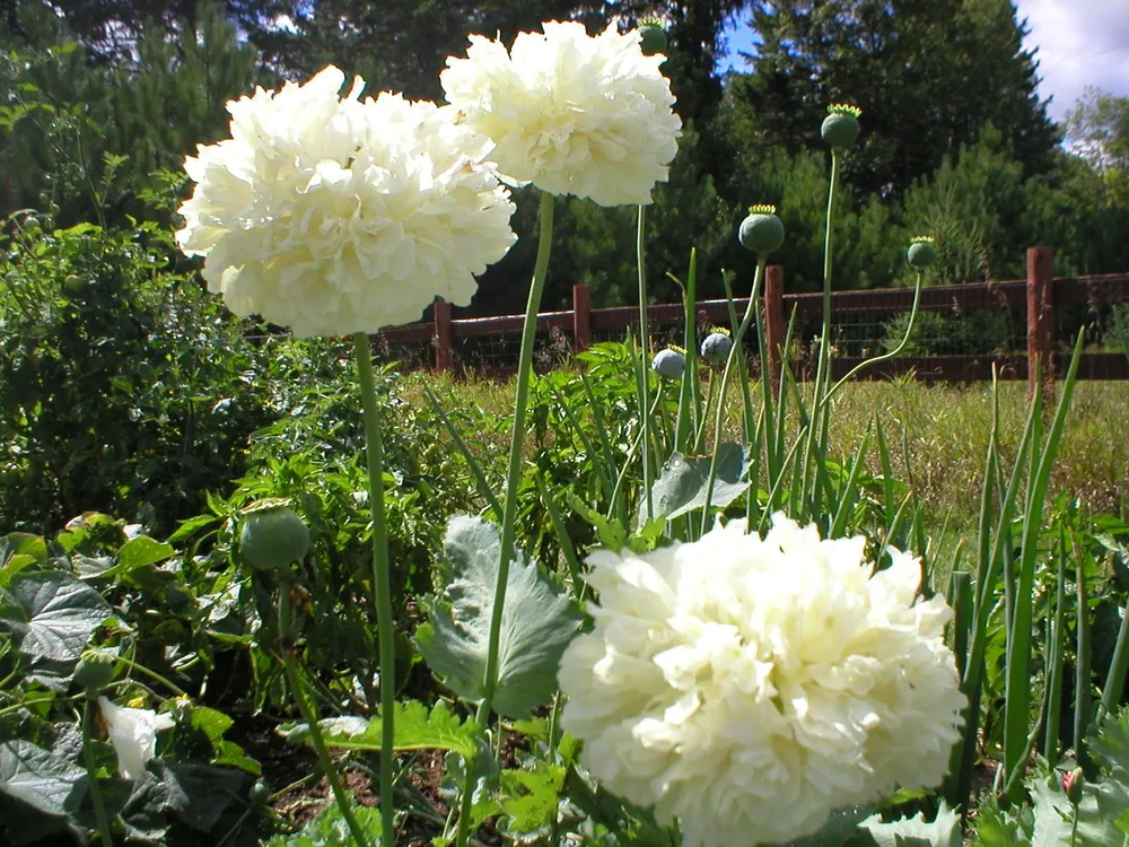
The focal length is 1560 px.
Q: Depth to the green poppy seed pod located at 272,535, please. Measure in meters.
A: 0.676 m.
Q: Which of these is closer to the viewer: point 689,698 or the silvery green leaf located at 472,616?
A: Point 689,698.
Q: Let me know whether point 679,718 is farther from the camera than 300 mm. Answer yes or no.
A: Yes.
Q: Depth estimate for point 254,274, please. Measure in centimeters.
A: 65.9 cm.
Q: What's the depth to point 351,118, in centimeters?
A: 65.7 cm.
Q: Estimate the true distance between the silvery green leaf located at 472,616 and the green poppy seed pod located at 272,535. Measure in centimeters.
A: 13.4 cm.
